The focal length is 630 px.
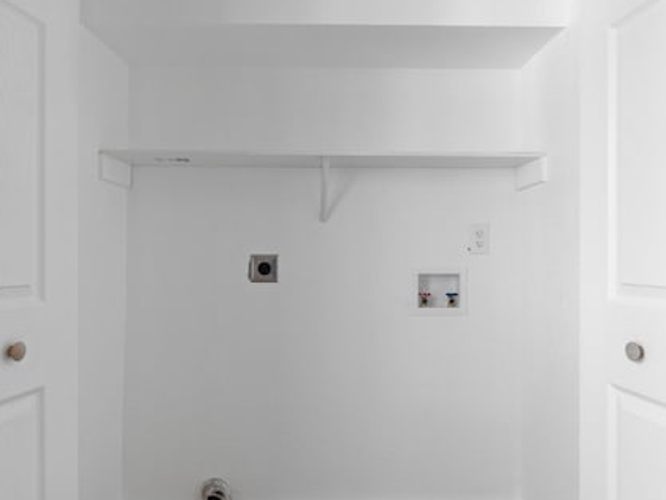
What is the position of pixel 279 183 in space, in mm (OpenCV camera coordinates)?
(-208, -260, 2485)

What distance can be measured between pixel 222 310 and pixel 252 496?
2.41 feet

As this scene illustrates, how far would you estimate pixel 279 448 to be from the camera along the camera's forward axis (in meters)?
2.46

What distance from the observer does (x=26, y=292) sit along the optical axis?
1294 millimetres

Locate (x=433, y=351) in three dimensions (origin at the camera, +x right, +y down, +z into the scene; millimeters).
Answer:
(398, 401, 2490)

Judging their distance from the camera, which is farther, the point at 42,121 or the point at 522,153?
the point at 522,153

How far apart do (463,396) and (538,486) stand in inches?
16.5

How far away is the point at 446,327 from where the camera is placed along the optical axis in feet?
8.18

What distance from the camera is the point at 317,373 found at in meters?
2.47

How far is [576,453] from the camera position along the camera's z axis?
195 centimetres

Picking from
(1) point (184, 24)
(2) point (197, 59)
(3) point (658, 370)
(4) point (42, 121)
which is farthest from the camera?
(2) point (197, 59)

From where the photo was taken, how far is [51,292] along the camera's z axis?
138 centimetres

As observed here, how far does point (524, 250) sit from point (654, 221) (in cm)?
136

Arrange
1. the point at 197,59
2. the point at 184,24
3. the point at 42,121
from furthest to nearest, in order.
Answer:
the point at 197,59, the point at 184,24, the point at 42,121

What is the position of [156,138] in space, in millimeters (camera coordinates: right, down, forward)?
(-679, -426, 2442)

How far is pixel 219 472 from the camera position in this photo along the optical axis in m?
2.44

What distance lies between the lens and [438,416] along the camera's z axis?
2.48 metres

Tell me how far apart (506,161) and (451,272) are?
474 millimetres

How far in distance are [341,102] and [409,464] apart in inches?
56.9

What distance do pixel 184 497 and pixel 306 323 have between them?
83cm

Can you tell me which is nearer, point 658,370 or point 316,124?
point 658,370

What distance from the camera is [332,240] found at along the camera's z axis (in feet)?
8.16
